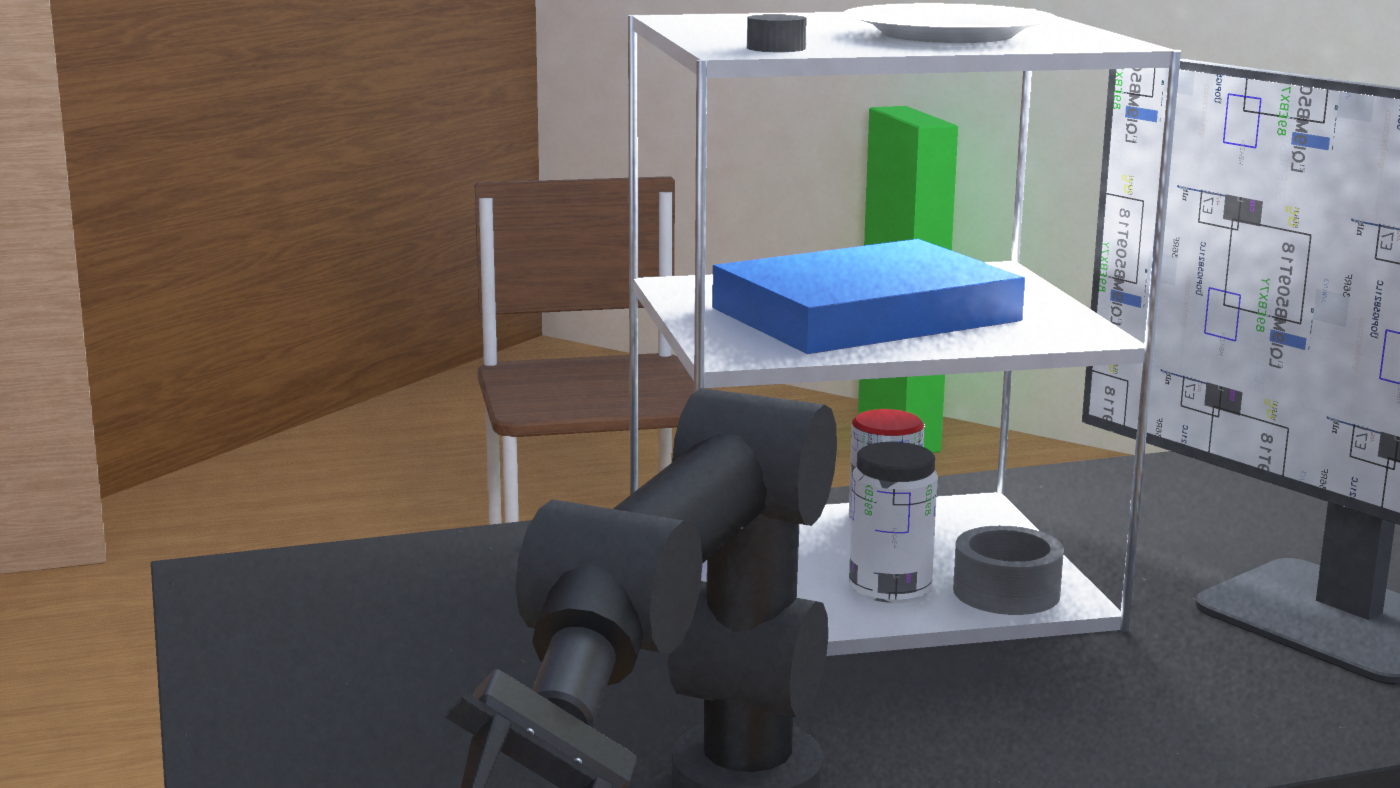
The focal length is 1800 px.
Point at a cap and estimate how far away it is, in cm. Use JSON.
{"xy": [776, 33], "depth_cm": 146.6}
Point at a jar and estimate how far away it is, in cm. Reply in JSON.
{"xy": [893, 521], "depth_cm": 165.4}
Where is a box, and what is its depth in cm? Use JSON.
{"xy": [866, 295], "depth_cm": 158.0}
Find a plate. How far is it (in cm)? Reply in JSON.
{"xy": [949, 18], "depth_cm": 164.7}
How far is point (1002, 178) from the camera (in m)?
4.698
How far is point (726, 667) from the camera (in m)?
1.314
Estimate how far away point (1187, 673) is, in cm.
158.4
